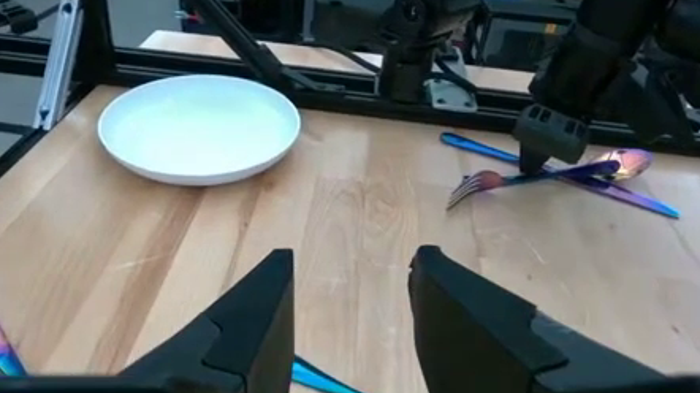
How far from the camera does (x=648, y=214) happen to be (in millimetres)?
497

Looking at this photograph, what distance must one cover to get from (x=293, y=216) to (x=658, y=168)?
395 millimetres

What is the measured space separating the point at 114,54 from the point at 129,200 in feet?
0.80

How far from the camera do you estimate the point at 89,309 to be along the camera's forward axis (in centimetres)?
33.1

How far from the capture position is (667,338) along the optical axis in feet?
1.25

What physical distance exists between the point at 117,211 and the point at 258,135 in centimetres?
16.1

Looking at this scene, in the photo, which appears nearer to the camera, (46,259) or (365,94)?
(46,259)

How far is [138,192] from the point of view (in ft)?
1.42

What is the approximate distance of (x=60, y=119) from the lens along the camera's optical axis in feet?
1.68

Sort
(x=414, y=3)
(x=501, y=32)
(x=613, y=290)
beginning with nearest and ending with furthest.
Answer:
1. (x=613, y=290)
2. (x=414, y=3)
3. (x=501, y=32)

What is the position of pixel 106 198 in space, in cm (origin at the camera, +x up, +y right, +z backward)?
(-0.2, -20.8, -42.1)

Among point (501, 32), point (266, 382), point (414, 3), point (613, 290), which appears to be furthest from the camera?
point (501, 32)

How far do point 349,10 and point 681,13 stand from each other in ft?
8.41

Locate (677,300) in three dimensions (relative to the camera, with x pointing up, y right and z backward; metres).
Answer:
(-0.078, 0.244, -0.412)

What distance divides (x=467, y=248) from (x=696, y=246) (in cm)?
20.4

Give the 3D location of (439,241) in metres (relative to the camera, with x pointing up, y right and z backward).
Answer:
(-0.037, 0.072, -0.433)

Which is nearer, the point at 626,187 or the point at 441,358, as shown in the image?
the point at 441,358

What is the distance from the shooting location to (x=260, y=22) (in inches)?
110.96

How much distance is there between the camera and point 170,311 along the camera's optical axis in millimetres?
340

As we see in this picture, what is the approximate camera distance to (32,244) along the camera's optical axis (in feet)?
1.21

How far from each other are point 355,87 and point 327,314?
1.108ft

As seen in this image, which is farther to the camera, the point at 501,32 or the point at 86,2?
the point at 501,32

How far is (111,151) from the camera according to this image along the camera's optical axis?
17.03 inches
